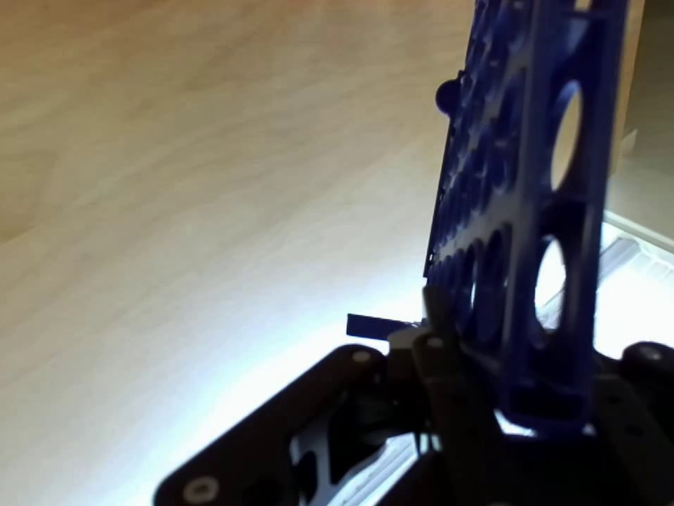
Prompt: Is the point at (300,303) further back in the scene than the point at (86,99)? Return a boolean.
Response: true

Prompt: Find out if the point at (80,249) is farther than 20cm from the camera
Return a boolean.
Response: true

Prompt: How far from the camera would you say the point at (99,104) is? (Unit: cm) No need to be exact. Just the number.
Response: 29

Prompt: If I'm looking through this camera, how far away is the point at (53,457)? (Unit: cm) No need to be exact. Just the number.
Response: 38

Prompt: Which of these is closer to the viewer: the point at (46,265) or the point at (432,331)?
Response: point at (432,331)

Prompt: Compute the norm of the vector from the point at (300,303) to the point at (46,265). (Unit: cm) No need to be exact. Just the number.
Response: 21

Prompt: Measure the straight-line distance from the point at (80,249) to the point at (86,99). (Unit: cm) No need to be exact. Just the number.
Response: 9

